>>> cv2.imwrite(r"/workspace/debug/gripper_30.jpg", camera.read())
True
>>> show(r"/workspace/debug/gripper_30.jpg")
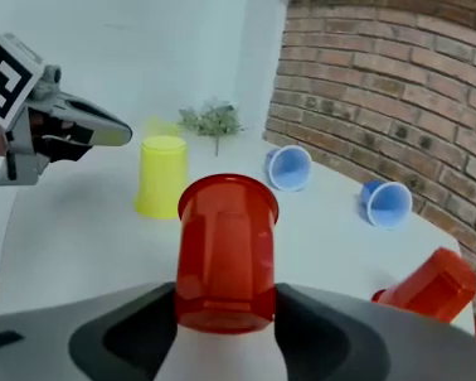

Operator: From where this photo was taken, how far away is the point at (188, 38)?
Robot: 562 millimeters
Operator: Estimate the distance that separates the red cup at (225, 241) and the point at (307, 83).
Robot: 732 millimeters
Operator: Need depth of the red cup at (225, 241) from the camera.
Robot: 96 millimeters
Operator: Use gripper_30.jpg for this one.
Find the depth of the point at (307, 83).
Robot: 632 millimeters
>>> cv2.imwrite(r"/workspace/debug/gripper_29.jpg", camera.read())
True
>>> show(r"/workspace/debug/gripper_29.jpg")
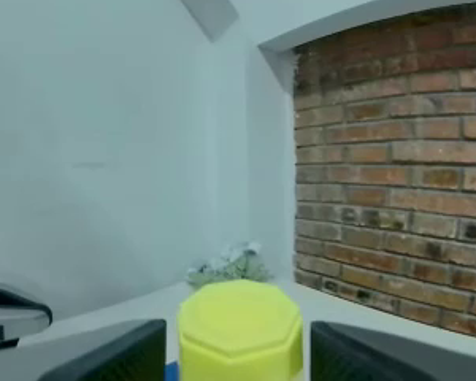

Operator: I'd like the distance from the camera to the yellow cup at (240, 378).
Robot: 69 millimeters
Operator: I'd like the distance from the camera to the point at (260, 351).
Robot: 72 millimeters
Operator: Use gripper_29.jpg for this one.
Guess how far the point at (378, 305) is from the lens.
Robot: 584 millimeters
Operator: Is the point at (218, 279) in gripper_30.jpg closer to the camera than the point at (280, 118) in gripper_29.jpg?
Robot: yep
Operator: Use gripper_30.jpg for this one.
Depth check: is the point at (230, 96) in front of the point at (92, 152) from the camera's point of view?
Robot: nope
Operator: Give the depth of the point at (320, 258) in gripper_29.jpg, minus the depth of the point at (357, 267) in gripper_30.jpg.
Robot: 537 millimeters
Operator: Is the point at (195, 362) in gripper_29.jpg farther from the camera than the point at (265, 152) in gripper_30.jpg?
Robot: nope
